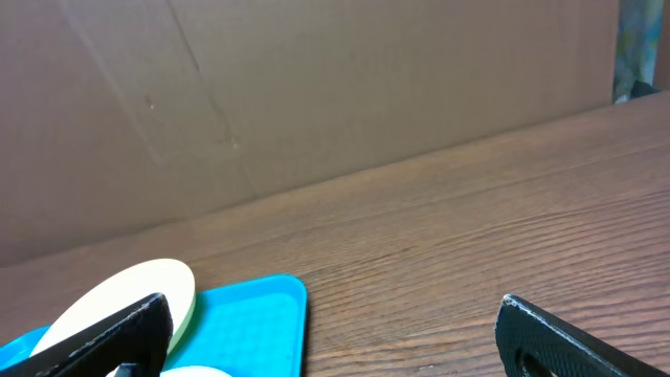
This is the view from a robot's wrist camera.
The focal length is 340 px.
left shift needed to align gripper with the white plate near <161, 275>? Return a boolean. True
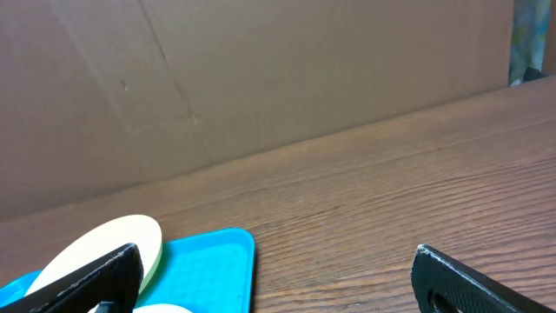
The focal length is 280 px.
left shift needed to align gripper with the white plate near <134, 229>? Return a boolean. True
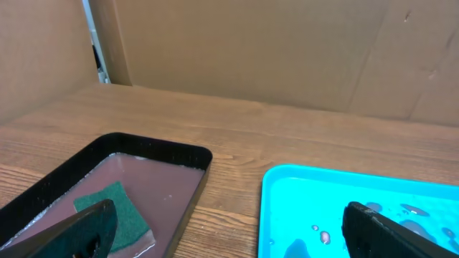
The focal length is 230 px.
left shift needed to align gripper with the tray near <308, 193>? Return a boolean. False
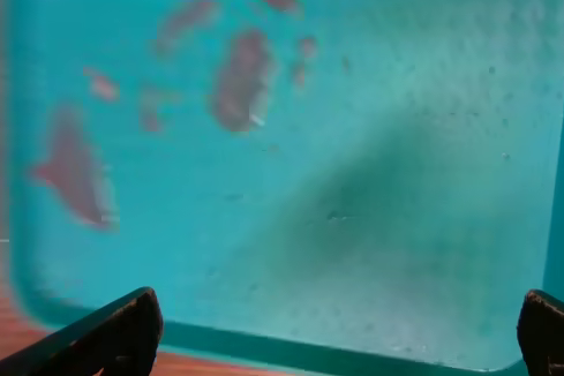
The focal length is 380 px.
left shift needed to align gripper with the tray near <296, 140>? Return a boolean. True
